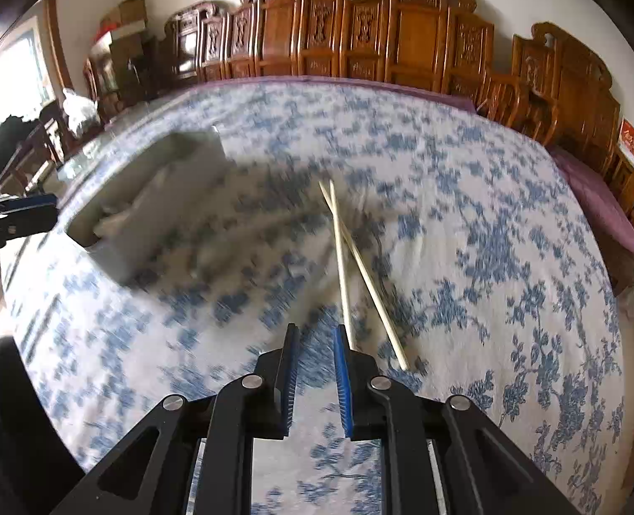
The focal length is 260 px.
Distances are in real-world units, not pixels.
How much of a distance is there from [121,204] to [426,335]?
374 mm

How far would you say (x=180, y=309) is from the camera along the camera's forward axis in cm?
18.7

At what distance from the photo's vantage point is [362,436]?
0.200ft

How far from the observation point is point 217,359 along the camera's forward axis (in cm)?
16.2

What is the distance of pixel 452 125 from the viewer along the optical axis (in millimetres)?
401

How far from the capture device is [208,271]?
0.685 ft

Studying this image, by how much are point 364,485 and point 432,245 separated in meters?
0.199

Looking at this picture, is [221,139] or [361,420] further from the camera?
[221,139]

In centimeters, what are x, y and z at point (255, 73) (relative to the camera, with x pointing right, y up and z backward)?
(-34.5, 104.6, -115.9)

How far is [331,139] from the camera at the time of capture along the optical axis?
0.346 meters

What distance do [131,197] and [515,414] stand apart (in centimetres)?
47.3

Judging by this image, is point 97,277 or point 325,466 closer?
point 325,466

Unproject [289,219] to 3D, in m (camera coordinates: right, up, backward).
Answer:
(-0.026, 0.036, -0.243)

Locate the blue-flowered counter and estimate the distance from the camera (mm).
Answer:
(506,247), 214 mm

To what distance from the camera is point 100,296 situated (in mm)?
196

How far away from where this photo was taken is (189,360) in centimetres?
16.0

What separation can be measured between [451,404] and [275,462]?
11.8 cm

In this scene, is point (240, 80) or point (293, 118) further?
point (240, 80)
